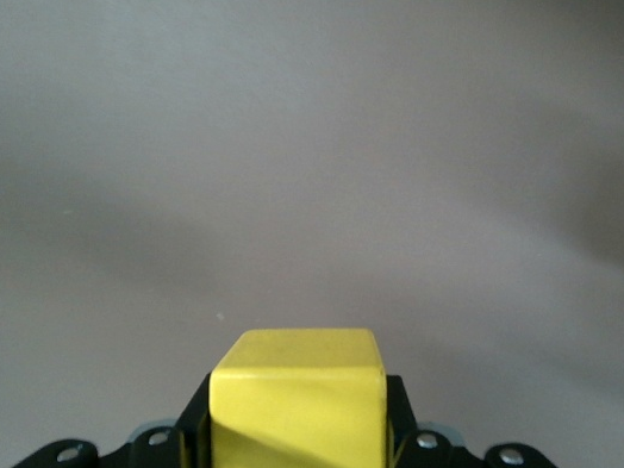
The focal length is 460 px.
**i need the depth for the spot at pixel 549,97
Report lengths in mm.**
About 345mm

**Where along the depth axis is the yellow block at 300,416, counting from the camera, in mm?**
About 131mm

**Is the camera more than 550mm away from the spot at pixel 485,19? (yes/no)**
No

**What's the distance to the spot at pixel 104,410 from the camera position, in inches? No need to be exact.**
About 16in

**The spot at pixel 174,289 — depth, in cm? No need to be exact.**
About 39cm

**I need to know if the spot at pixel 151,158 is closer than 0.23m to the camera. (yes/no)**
No

